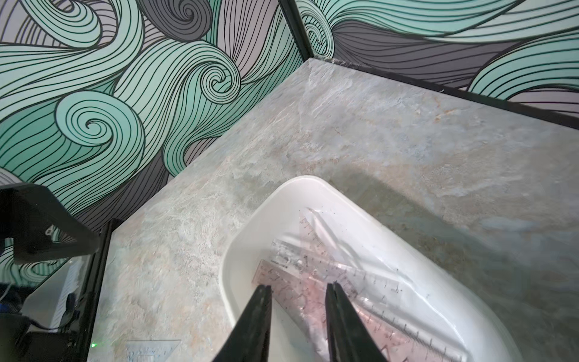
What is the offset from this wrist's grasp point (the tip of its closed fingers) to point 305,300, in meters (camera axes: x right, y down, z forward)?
(0.012, 0.078, 0.134)

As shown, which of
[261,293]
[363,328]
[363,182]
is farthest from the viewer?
[363,182]

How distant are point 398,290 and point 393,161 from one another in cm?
15.0

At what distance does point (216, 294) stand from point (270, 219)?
0.422 feet

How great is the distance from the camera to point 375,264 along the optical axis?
0.215 metres

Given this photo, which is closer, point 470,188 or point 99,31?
point 470,188

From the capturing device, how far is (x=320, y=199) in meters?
0.252

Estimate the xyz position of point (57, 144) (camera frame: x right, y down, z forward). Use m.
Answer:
(-0.534, -0.072, 0.456)

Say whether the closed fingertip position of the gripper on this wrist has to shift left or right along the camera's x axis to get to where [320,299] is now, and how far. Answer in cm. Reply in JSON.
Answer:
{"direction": "right", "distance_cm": 2.8}

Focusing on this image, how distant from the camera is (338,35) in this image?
436 millimetres

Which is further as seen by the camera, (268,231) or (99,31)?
(99,31)

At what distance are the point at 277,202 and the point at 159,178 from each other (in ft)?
1.587

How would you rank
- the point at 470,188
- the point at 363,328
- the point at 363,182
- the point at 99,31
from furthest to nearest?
the point at 99,31
the point at 363,182
the point at 470,188
the point at 363,328

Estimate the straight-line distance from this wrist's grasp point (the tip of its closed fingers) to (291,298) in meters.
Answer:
0.165

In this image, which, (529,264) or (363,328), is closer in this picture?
(363,328)

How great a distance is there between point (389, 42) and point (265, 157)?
0.954 ft

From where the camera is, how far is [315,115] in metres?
0.409

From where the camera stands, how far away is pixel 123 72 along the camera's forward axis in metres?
0.448

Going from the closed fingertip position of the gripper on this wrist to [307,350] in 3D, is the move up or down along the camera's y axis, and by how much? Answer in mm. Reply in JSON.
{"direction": "down", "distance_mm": 113}

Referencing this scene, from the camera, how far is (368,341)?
62 mm

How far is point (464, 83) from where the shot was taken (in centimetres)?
29.1

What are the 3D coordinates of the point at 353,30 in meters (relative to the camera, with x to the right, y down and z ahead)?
(0.115, -0.270, 0.395)

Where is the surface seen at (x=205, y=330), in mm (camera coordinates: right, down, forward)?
(-120, 191, 273)

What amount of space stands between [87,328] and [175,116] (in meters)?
0.459

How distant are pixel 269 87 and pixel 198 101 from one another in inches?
8.18

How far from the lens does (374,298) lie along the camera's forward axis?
0.199 metres

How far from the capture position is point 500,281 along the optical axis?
0.560ft
